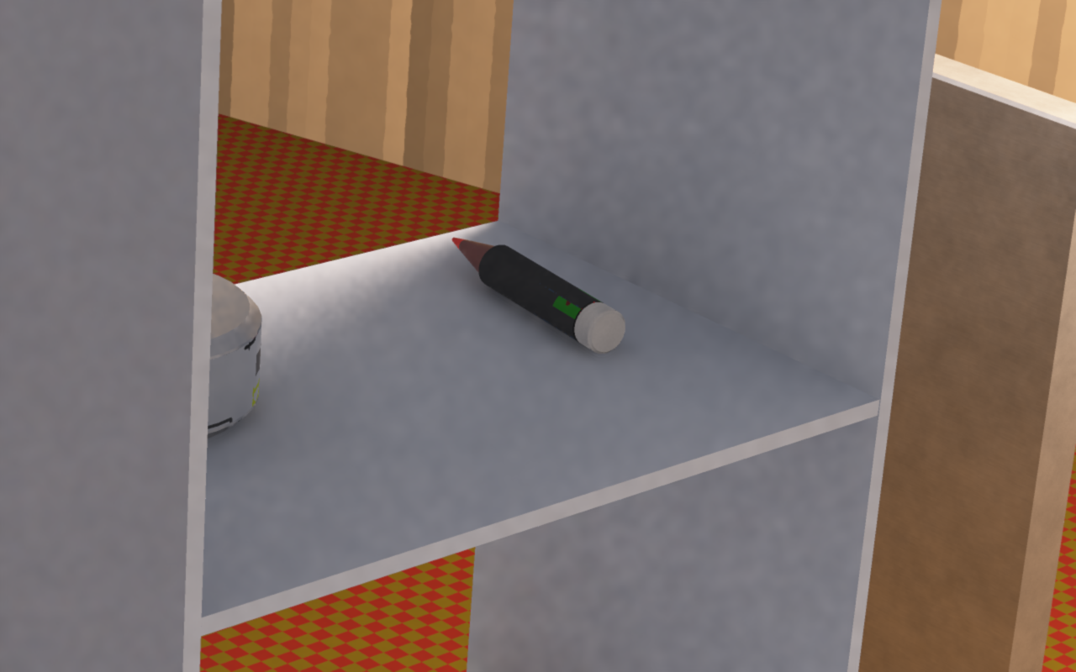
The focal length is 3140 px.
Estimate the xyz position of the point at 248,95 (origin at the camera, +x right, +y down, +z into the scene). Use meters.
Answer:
(-0.474, -0.394, 5.144)

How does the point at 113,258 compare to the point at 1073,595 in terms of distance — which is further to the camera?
the point at 1073,595

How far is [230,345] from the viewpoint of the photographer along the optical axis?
100.9 centimetres

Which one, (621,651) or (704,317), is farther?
(621,651)

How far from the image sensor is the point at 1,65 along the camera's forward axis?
0.91 metres

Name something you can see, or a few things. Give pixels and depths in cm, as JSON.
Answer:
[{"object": "marker", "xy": [545, 295], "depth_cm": 112.0}]

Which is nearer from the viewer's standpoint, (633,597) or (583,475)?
(583,475)

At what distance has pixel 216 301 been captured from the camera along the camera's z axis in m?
1.03

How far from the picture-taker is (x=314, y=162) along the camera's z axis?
16.409ft

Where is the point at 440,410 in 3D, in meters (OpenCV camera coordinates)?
(-0.033, 0.025, 1.052)

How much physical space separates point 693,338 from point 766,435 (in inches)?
3.27

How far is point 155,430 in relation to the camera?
89.1cm

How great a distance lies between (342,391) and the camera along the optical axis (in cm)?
106.0

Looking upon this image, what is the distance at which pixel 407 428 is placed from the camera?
3.400 feet

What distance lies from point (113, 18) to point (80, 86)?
28mm

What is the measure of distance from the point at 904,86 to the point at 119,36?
30.0 cm

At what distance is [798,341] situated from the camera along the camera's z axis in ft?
3.65

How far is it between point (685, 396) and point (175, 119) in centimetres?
28.2
